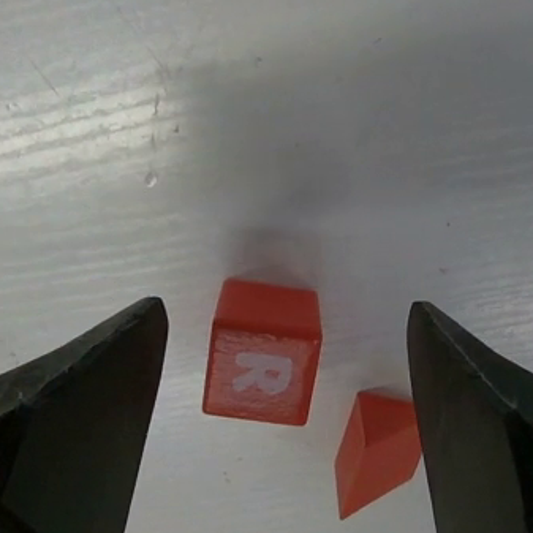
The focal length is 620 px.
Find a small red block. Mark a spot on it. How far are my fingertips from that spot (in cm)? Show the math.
Where the fingertips would meet: at (283, 315), depth ≈ 14.9 cm
Small red block: at (268, 326), depth ≈ 16.6 cm
Ahead = object depth - fingertip depth = 16.6 - 14.9 = 1.7 cm
Right of the fingertips ≈ -0.5 cm
Down from the fingertips ≈ 0.5 cm
Total distance = √(ahead² + right² + down²) = √(1.7² + (-0.5)² + 0.5²) = 1.8 cm
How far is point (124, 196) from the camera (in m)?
0.184
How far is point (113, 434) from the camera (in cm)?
10.9
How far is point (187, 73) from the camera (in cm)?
17.4
